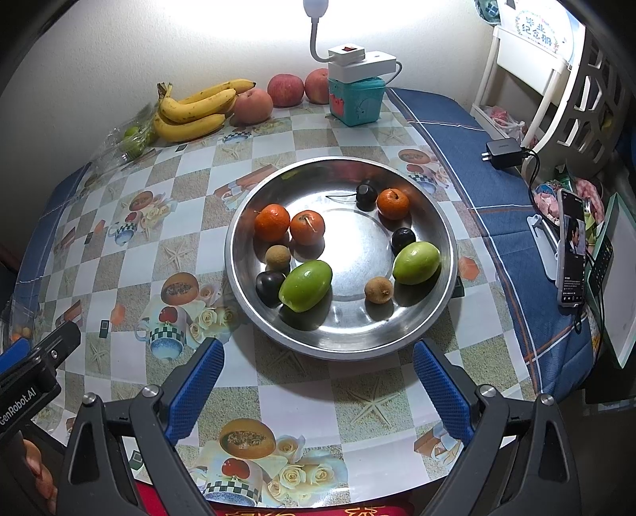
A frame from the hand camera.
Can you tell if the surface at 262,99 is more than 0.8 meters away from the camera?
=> No.
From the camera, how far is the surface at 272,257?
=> Depth: 0.239 meters.
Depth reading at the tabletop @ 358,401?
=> It's 0.194 meters away.
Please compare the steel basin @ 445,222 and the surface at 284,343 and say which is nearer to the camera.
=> The surface at 284,343, by the look of it.
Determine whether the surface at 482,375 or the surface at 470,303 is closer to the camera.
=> The surface at 482,375 is closest.
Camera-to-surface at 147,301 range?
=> I'd say 0.243 meters.
